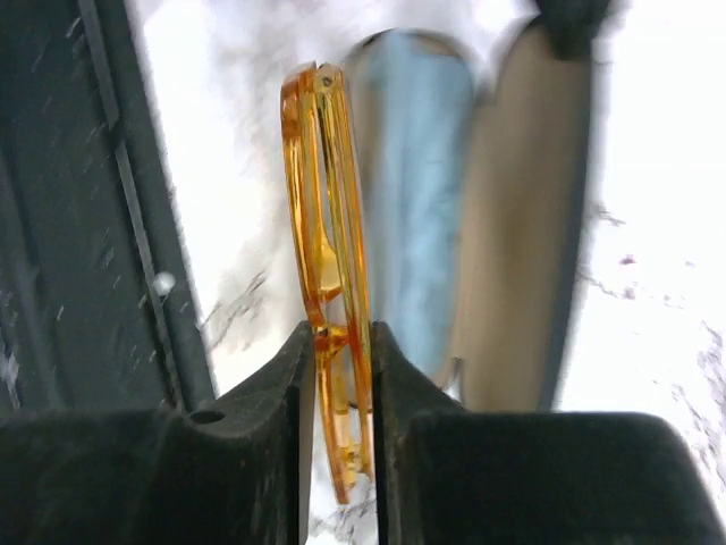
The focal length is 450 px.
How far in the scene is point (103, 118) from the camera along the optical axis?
199 mm

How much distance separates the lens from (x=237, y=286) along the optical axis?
0.671ft

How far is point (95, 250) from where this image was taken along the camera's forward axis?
0.199 meters

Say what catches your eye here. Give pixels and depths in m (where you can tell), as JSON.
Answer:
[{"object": "sunglasses", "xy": [327, 215], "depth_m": 0.130}, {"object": "open dark case", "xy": [516, 226]}]

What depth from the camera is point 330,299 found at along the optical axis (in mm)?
134

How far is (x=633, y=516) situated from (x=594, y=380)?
22.0 centimetres

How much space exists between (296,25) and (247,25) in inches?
0.88

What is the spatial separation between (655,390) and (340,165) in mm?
205

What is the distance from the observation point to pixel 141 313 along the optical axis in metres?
0.202

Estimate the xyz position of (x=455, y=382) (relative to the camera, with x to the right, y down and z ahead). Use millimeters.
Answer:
(39, 47, 197)

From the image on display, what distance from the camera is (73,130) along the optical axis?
0.197 metres

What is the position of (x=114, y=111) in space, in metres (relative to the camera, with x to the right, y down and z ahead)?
(-0.114, -0.074, 0.199)

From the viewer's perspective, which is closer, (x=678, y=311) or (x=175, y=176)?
(x=175, y=176)

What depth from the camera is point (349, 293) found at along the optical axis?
13.6cm

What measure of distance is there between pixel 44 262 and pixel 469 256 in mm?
188

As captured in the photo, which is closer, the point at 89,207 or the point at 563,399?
the point at 89,207

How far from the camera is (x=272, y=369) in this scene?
0.101 m
